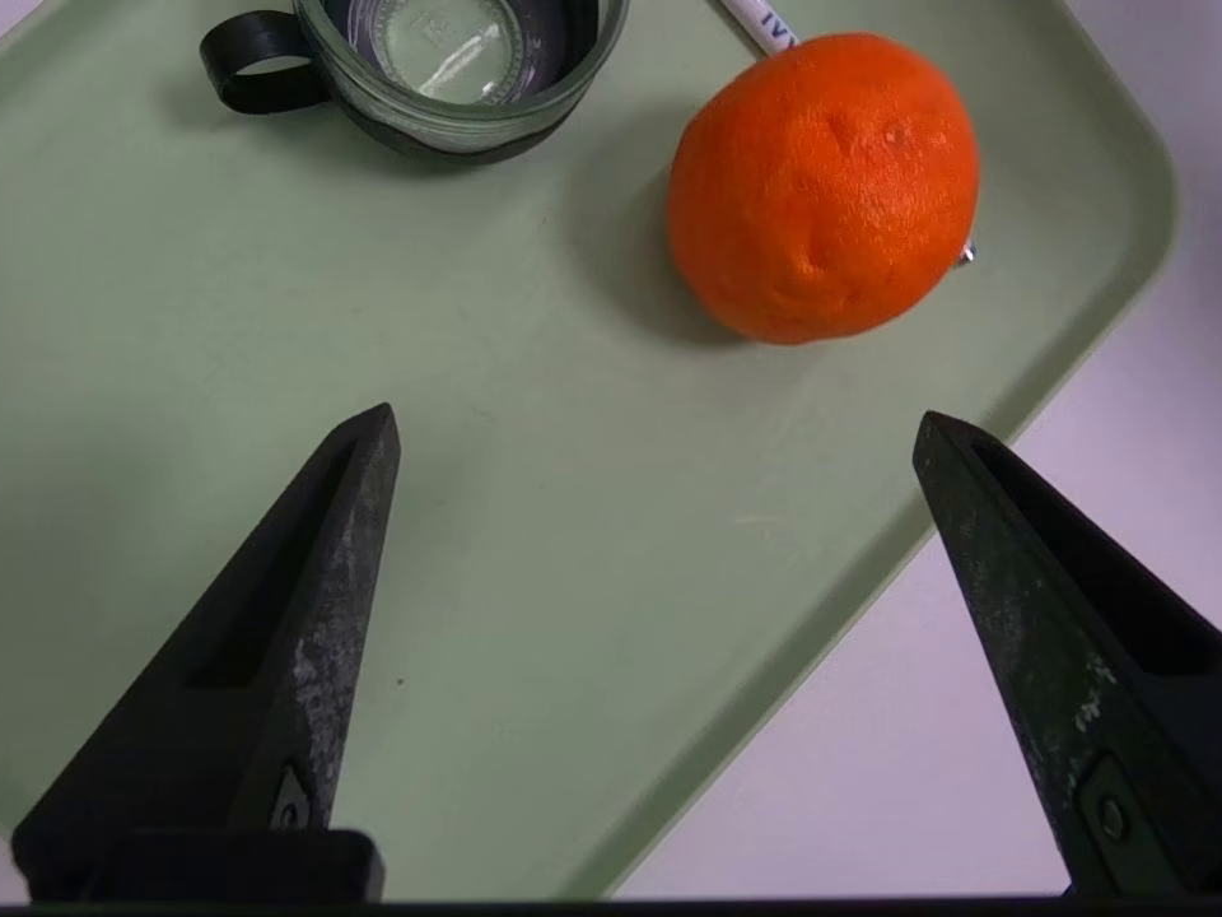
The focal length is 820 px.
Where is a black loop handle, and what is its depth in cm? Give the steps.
Pixel: (256, 36)
Edge pixels: (213, 83), (311, 47)
Apparent size = √((311 − 213)² + (83 − 47)²) = 104 px
True size ≈ 2.4 cm
Depth = focal length × true size / apparent size = 820 × 2.4 / 104 = 18.9 cm
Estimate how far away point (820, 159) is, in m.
0.176
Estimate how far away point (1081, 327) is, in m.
0.278
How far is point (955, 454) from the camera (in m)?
0.113
